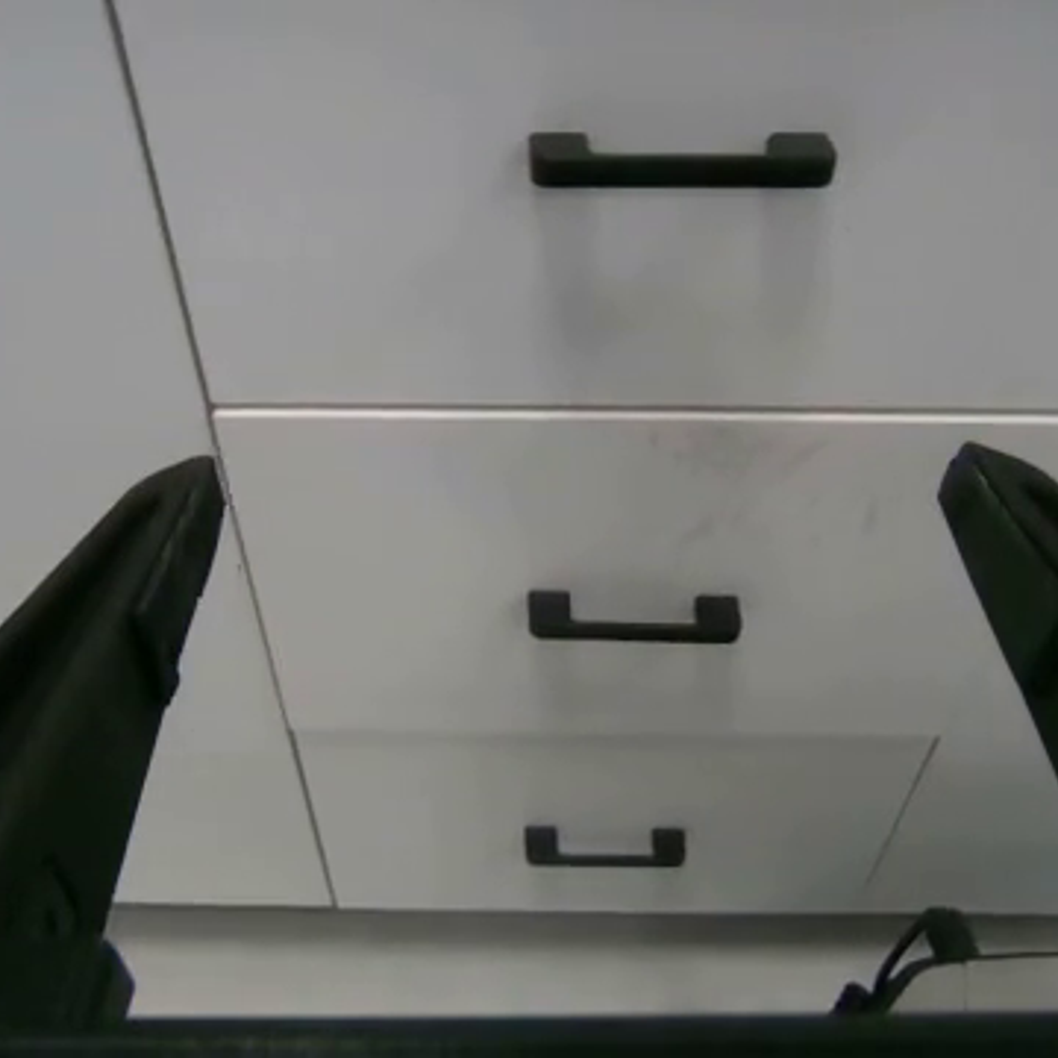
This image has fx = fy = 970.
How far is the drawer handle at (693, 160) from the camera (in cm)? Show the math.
Physical size ≈ 10.2 cm
Edge pixels: (530, 160), (836, 160)
Size in the image = 836 − 530 = 306 px
Distance from the camera = focal length × physical size ÷ size in the image = 970 × 10.2 ÷ 306 = 32.3 cm
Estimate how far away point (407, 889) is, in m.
0.657
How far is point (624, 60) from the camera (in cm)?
31.5
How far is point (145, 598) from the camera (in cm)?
10.3
